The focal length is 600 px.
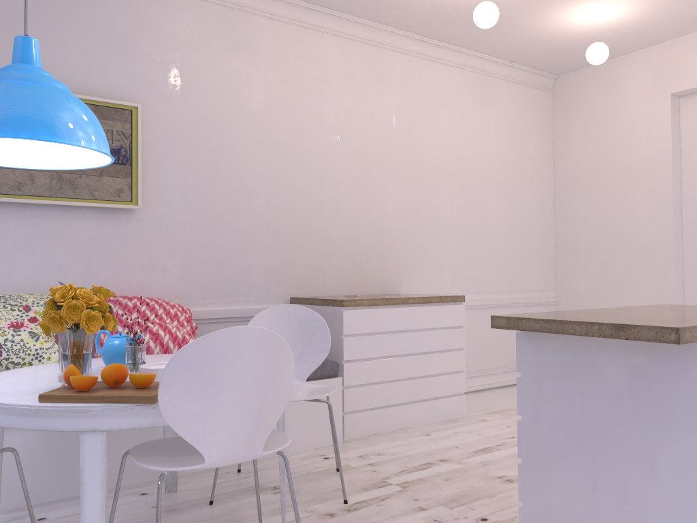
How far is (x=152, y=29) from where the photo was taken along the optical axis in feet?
12.2

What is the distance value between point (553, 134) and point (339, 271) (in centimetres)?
289

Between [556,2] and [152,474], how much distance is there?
13.2 ft

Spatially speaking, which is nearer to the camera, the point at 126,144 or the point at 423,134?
the point at 126,144

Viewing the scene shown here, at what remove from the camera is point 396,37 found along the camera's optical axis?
190 inches

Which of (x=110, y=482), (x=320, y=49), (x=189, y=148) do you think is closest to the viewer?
(x=110, y=482)

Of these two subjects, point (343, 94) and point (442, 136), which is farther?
point (442, 136)

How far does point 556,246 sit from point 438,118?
6.12 feet

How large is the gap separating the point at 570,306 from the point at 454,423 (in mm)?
2386

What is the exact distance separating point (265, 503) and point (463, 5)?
3.59 m

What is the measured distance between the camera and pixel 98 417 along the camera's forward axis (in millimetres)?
1720

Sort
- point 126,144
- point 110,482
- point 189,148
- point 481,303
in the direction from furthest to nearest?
point 481,303 > point 189,148 > point 126,144 > point 110,482

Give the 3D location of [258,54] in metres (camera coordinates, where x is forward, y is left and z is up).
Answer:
(4.14, 0.62, 1.42)

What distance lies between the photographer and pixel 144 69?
12.1 ft

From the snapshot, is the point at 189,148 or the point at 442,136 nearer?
the point at 189,148

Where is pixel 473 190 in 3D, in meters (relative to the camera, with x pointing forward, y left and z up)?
(5.31, -1.10, 0.63)

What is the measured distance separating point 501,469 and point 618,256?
3061mm

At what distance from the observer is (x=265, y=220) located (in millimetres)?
4143

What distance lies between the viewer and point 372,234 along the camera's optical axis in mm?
4664

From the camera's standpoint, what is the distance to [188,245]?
383cm

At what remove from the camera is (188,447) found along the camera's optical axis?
1961 millimetres

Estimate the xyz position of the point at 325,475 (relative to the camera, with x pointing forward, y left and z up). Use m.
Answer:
(2.99, 0.12, -1.06)

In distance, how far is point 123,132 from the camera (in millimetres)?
3553
